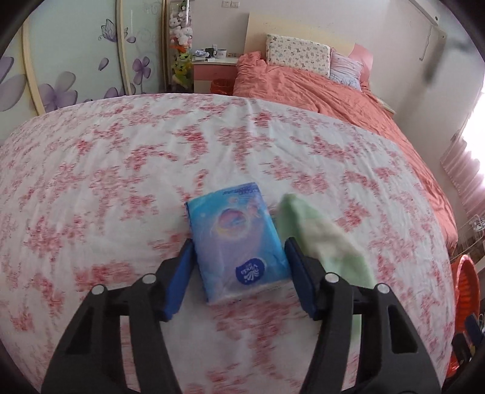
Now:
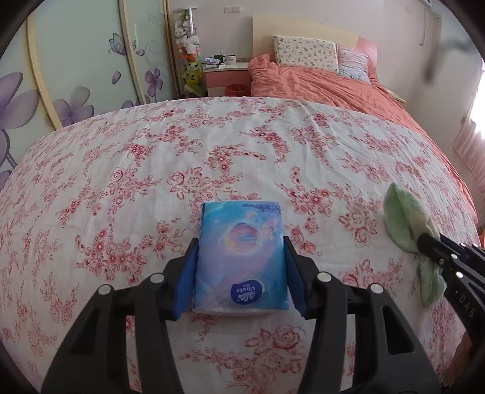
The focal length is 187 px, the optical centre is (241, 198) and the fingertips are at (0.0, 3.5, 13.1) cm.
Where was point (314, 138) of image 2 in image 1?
[241, 139]
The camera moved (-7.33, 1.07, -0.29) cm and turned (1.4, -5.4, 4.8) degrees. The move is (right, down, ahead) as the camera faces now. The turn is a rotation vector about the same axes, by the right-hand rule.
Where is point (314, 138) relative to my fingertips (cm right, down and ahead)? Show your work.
Match in image 1: (241, 139)
Lens distortion: too large to triangulate
Depth by eye ≈ 20.4 cm
Right of the camera ≈ 8.7 cm
Down from the camera ≈ -7.1 cm
From the fingertips = (right, down, depth) − fingertips = (8.7, -7.1, 20.4) − (0.0, 3.5, 13.1) = (8.7, -10.6, 7.3) cm
Between the fingers? no
